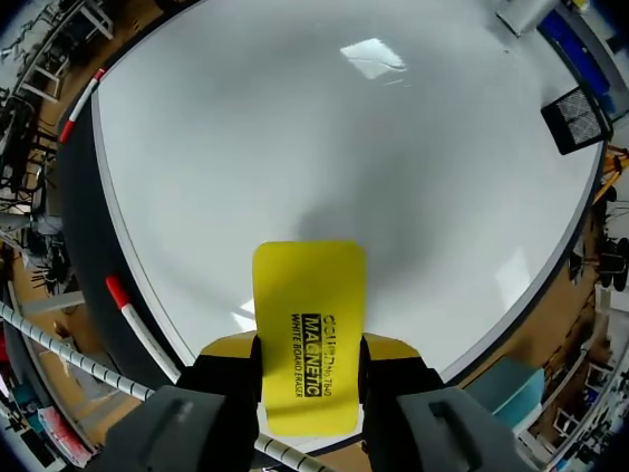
**Question:** Camera-to-held eraser at 308,307 range?
**Answer:** 94 mm

**Question:** So which is further, the point at 426,356 or the point at 356,285?
**Answer:** the point at 426,356

**Question:** Tell me the distance from the camera to the point at 307,344.
**Answer:** 93 mm

**Question:** How far does the camera sit from the point at 370,294?
**Answer:** 173 mm

**Question:** If I'm looking through this camera, how far away is the point at 280,34?
**Answer:** 182 mm

**Question:** Please report the distance between the lens and the point at 480,67.
**Answer:** 175 mm

**Question:** Depth reading at the point at 485,350?
**Answer:** 170 mm

